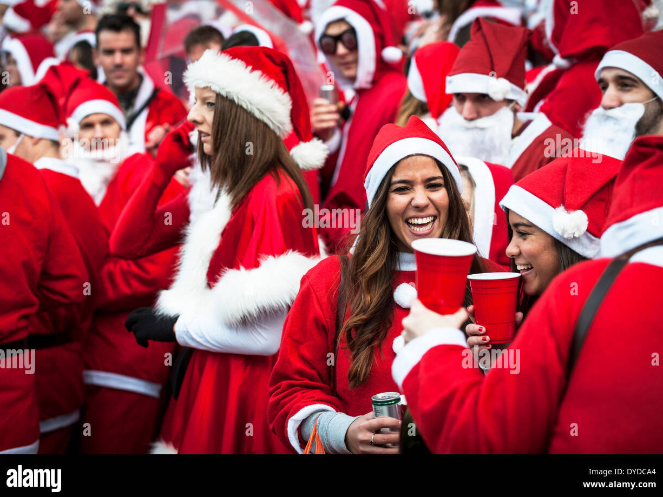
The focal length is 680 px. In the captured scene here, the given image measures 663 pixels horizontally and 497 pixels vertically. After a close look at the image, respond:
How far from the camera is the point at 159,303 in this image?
151 inches

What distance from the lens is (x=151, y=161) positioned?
5.38 meters

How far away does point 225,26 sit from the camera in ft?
20.9

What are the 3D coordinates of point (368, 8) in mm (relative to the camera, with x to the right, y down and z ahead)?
(354, -2304, 6507)

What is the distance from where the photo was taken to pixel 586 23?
5.28 meters

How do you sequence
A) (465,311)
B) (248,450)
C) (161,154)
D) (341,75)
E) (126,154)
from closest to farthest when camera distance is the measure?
(465,311), (248,450), (161,154), (126,154), (341,75)

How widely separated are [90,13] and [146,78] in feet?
12.4

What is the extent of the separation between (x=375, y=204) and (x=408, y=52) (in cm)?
515

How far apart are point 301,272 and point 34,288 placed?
5.11 feet

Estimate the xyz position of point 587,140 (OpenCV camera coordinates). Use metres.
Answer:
(1.64, -0.69, 4.34)

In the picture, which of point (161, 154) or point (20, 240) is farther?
point (161, 154)

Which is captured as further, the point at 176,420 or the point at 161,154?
the point at 161,154

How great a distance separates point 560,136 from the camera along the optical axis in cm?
445

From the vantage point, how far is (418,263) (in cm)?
206

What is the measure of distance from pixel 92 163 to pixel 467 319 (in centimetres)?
376

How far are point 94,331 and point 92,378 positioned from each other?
33 cm

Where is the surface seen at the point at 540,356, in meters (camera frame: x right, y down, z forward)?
(0.53, 0.27, 1.71)

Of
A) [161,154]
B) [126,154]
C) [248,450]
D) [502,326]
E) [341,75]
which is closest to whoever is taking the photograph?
[502,326]

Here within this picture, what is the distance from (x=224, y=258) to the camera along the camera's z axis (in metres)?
3.66

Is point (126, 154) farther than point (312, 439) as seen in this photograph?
Yes

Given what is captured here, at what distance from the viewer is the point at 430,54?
544 cm

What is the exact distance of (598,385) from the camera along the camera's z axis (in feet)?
5.50

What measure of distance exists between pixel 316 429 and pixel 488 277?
88cm
